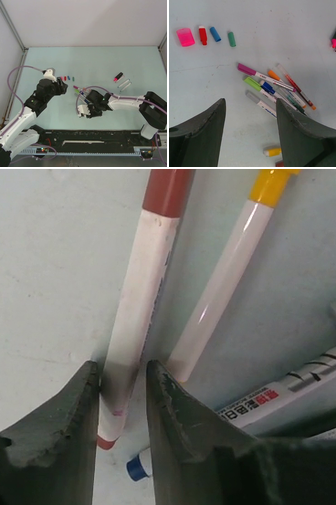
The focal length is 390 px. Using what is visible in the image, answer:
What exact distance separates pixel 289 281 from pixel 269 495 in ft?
0.388

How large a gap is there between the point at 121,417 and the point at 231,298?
0.201 feet

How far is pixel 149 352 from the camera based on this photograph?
0.490 feet

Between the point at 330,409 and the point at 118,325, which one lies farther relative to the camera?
the point at 330,409

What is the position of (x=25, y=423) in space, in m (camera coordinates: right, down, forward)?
(-0.032, 0.019, 0.086)

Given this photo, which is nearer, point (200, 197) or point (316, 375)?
point (200, 197)

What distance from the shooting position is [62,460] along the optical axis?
0.077 m

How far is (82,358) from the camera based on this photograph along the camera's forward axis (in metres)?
0.147

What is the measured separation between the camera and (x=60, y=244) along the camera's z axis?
127 mm

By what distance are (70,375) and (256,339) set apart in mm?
73

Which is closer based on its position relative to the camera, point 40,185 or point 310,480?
point 310,480

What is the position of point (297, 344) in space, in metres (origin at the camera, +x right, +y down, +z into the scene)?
(0.050, 0.003, 0.160)

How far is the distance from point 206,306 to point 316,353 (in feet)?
0.172

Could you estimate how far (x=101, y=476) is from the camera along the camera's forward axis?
175 mm

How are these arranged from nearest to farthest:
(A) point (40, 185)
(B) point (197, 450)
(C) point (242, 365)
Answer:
(B) point (197, 450)
(A) point (40, 185)
(C) point (242, 365)

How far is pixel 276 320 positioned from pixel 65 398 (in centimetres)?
8.8

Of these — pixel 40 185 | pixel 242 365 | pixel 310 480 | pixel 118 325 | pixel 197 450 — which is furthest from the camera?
pixel 242 365

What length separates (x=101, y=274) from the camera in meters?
0.134

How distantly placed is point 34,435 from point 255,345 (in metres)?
0.101

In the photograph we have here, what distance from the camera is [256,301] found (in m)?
0.148

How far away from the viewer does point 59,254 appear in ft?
0.421

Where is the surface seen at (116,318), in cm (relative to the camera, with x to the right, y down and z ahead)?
(-1.9, -0.7, 13.8)

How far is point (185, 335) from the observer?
0.478 ft
